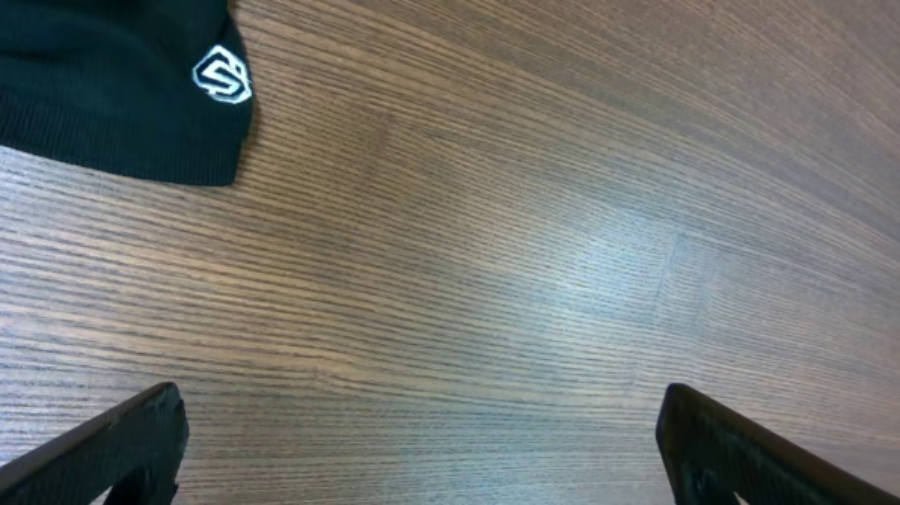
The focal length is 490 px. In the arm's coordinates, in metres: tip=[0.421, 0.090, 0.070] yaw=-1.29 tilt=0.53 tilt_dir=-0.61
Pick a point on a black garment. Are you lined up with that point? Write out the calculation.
Black garment: at (98, 76)
Where the gripper would land: (322, 302)
Error right in the picture ≈ -0.060 m
Error up in the picture ≈ 0.069 m
Picture right, in the arm's axes = (cos(yaw), sin(yaw)) = (cos(-1.29), sin(-1.29)) = (0.277, -0.961)
Picture up, in the arm's axes = (-sin(yaw), cos(yaw)) = (0.961, 0.277)
Move = error right * picture right + error up * picture up = -0.060 * (0.277, -0.961) + 0.069 * (0.961, 0.277) = (0.050, 0.077) m
Target = tip + move = (0.421, 0.090) + (0.050, 0.077) = (0.471, 0.167) m
Distance to move = sqrt(0.050^2 + 0.077^2) = 0.092 m
Lined up (within 0.02 m)? 0.092 >= 0.02, so no
